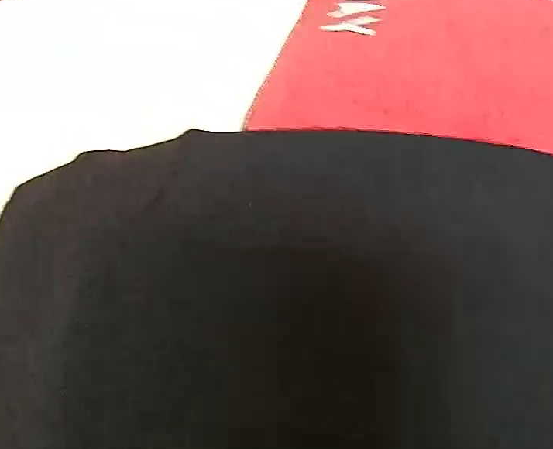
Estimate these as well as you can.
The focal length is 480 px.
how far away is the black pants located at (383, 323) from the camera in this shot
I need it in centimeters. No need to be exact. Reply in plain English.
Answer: 14 cm.
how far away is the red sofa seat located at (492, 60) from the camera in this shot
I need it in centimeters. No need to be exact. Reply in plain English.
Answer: 27 cm.
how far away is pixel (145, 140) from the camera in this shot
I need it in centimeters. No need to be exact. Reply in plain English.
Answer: 26 cm.
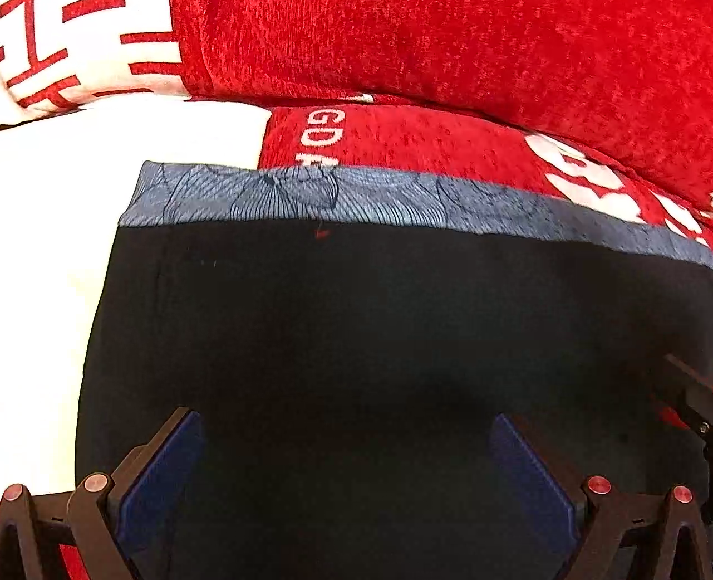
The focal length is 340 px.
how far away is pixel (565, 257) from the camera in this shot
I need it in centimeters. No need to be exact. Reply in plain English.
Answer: 21 cm.
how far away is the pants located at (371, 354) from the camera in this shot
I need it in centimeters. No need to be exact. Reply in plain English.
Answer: 16 cm.
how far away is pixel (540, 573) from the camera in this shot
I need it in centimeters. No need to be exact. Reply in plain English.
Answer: 11 cm.
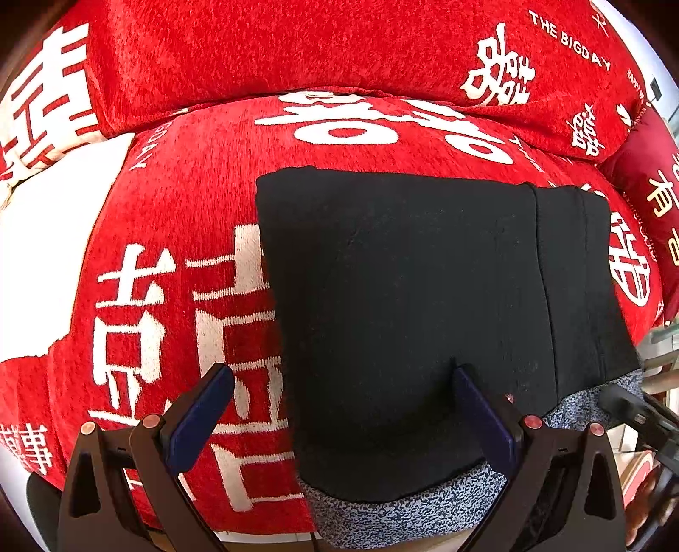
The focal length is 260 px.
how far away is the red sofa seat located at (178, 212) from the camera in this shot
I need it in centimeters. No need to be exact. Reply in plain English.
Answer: 19 cm.
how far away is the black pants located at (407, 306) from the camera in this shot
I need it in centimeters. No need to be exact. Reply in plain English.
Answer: 11 cm.
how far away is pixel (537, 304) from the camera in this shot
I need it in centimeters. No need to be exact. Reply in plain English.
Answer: 12 cm.
